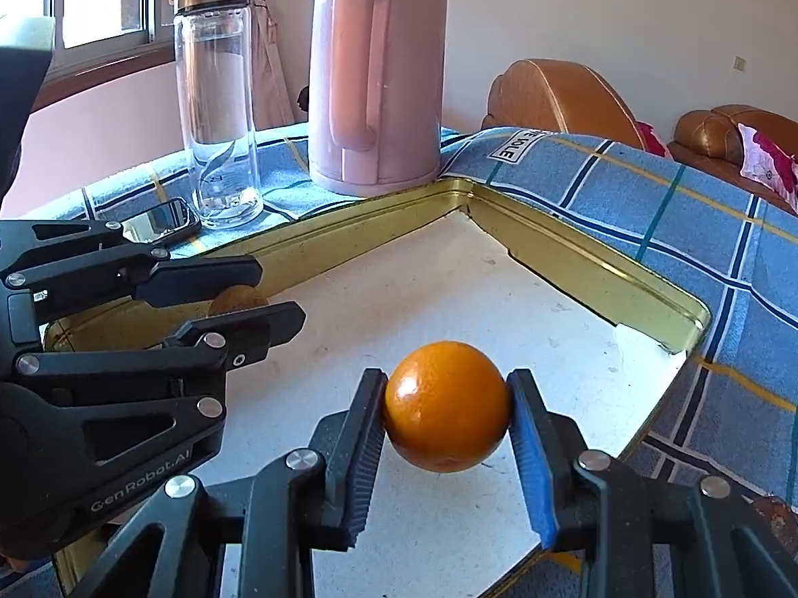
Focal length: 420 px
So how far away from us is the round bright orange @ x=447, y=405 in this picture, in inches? Close to 3.9 in.
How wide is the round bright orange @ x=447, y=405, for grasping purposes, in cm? About 3.5 cm.
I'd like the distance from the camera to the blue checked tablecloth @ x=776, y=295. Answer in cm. 24.1 cm.
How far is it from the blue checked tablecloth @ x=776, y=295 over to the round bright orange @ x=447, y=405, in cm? That's roughly 29.0 cm.
